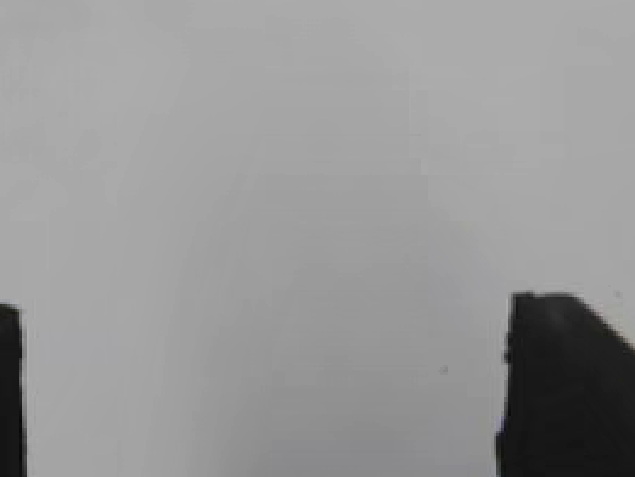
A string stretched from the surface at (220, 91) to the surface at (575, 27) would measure 5.4 inches.
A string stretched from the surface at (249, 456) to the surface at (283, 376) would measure 1.1 inches.
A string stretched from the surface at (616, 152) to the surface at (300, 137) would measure 4.4 inches.
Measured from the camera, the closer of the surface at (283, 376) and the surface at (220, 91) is the surface at (283, 376).
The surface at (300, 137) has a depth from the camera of 17.1 inches.
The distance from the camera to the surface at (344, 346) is 15.3 inches.
